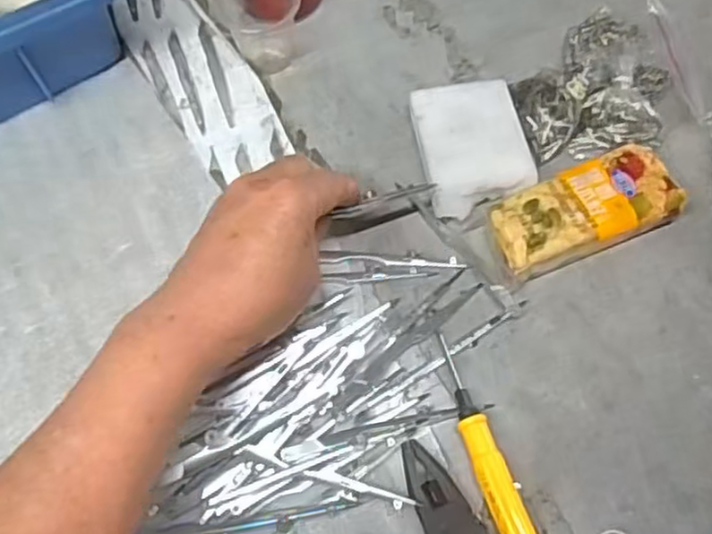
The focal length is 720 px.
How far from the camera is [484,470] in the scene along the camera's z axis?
344 mm

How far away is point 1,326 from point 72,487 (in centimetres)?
17.9

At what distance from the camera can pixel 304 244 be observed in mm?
324

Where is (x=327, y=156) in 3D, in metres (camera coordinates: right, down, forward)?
(-0.017, -0.068, 0.440)

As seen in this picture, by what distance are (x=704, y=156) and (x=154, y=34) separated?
360 millimetres

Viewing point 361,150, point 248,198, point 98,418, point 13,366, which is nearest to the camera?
point 98,418

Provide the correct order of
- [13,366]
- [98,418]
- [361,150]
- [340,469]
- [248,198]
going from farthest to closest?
1. [361,150]
2. [13,366]
3. [340,469]
4. [248,198]
5. [98,418]

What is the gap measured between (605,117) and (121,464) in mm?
325

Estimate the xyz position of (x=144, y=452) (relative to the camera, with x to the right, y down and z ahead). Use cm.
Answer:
(-7.6, 6.7, 26.7)

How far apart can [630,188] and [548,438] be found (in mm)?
142

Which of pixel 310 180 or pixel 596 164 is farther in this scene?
pixel 596 164

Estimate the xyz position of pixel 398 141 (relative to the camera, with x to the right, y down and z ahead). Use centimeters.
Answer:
(2.7, -7.8, 44.3)

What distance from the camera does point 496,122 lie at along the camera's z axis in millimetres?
421

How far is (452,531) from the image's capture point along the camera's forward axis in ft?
1.089

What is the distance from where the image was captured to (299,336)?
1.254 feet

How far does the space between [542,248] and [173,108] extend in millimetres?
244

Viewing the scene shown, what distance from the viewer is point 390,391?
0.368 metres

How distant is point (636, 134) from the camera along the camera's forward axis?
41.9 cm

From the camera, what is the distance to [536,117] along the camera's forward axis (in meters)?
0.425

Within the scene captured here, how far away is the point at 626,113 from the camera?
0.421 metres

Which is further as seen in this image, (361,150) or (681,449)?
(361,150)

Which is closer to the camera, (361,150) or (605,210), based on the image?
(605,210)

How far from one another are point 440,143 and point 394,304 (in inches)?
3.86
